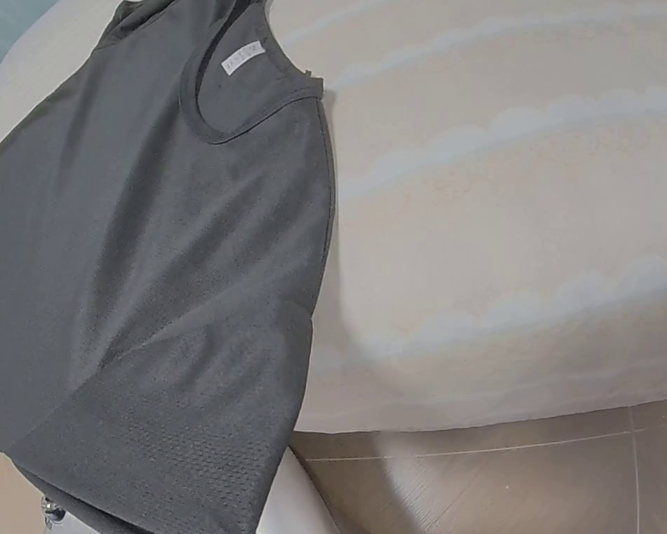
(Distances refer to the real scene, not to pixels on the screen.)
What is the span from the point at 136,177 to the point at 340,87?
5.47 inches

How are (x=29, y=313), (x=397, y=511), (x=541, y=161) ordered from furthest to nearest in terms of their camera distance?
(x=397, y=511), (x=29, y=313), (x=541, y=161)

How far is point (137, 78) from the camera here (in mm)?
297

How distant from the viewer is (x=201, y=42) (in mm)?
278

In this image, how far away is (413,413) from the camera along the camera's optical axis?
21.1 cm

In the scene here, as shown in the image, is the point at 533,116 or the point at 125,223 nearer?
the point at 533,116

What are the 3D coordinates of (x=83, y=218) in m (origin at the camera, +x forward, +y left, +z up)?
(0.234, 0.181, 0.045)

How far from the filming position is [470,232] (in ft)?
0.494

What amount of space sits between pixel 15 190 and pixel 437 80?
41.8 cm

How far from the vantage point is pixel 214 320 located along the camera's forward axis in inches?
5.87

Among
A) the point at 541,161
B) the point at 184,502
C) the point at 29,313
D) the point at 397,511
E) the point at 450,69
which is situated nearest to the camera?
the point at 184,502

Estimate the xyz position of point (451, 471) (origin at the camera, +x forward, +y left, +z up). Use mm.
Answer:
(461, -178, -270)

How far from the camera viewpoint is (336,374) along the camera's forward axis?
0.556 feet

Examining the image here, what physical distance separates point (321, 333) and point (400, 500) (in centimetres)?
42.7

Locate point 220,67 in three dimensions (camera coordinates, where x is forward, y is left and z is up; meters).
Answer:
(0.256, 0.075, 0.152)

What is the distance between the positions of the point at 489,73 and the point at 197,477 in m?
0.221

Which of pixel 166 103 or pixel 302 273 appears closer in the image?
pixel 302 273

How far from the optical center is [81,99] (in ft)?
1.070

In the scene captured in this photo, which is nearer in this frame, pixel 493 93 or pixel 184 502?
pixel 184 502

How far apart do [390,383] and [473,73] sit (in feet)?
0.525

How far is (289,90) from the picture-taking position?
0.212 meters

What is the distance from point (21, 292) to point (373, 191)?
0.950 feet

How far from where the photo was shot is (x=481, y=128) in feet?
0.540
